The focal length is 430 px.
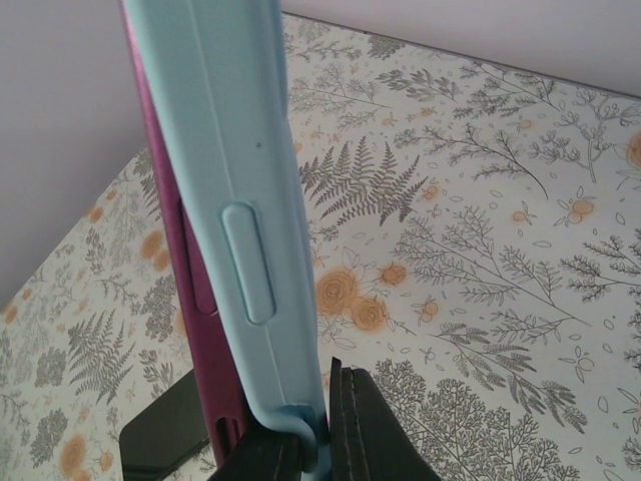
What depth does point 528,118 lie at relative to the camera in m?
0.367

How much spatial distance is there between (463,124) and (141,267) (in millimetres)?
413

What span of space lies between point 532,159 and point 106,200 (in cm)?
59.9

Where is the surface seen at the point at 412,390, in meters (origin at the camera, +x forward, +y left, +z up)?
(0.312, -0.066, -0.109)

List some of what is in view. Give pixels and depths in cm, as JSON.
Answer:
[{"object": "light-blue case", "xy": [229, 150], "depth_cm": 4.4}]

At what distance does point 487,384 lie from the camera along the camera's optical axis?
28.9 centimetres

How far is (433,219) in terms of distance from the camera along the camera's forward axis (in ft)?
1.206

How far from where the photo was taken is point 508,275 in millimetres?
316

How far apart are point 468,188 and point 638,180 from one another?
11.7cm

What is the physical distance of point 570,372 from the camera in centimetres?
27.0

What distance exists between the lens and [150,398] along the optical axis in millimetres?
435

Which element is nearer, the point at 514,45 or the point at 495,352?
the point at 495,352

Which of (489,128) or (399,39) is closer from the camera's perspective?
(489,128)

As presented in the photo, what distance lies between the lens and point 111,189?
676mm

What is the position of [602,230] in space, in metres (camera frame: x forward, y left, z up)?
(0.298, -0.195, 0.007)

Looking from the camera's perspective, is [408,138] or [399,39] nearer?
[408,138]

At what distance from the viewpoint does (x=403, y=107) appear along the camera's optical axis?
446 millimetres
